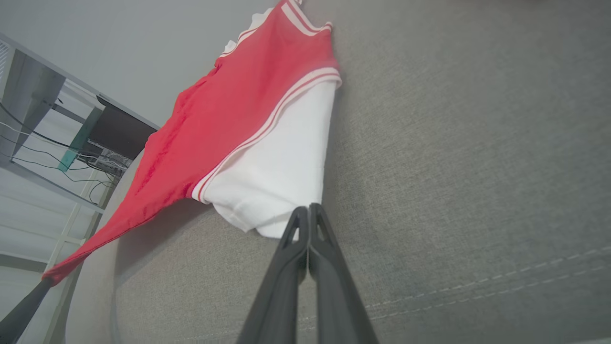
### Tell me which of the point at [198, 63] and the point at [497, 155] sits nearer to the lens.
the point at [497, 155]

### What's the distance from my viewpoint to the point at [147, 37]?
~27 inches

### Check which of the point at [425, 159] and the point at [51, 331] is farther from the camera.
the point at [51, 331]

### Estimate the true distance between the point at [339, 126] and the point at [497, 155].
~4 inches

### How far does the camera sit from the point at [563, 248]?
~4 inches

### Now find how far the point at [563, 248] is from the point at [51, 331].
~108 inches

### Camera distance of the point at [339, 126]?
~7 inches

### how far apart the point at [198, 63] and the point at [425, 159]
~34 inches

